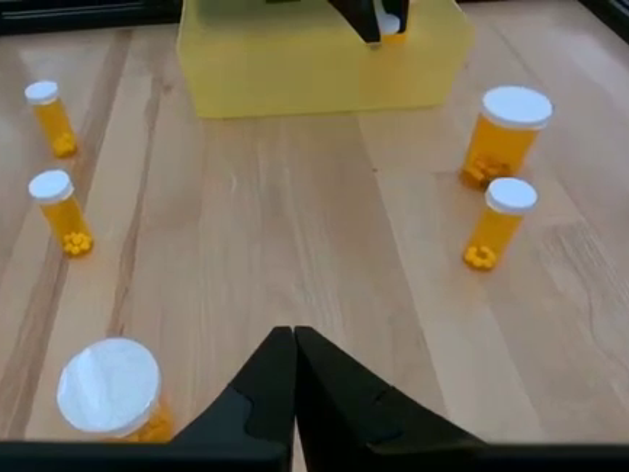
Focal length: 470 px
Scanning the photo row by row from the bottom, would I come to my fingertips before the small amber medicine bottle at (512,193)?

yes

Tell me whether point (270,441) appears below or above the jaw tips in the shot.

below

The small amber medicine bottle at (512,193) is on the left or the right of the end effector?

right

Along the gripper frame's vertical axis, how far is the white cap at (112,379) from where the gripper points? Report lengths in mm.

down by 66

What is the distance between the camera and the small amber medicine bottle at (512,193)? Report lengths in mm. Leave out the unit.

272

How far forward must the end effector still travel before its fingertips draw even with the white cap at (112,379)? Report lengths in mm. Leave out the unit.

80

